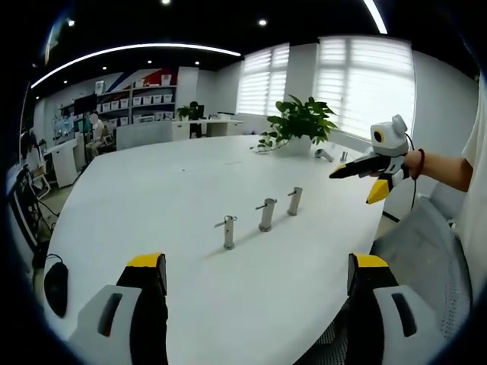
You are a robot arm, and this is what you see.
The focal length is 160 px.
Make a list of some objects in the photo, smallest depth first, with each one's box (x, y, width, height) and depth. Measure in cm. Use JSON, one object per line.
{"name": "silver metal faucet", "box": [215, 215, 22, 35], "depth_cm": 22.9}
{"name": "white desk", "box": [44, 136, 339, 229], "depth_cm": 26.3}
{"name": "silver metal faucet", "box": [256, 198, 21, 34], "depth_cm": 30.2}
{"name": "green potted plant", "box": [257, 94, 80, 60], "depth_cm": 80.9}
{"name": "green potted plant", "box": [177, 106, 14, 15], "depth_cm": 293.6}
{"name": "white window blind", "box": [237, 44, 52, 72], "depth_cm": 330.1}
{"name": "white storage bin", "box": [161, 75, 10, 11], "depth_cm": 363.2}

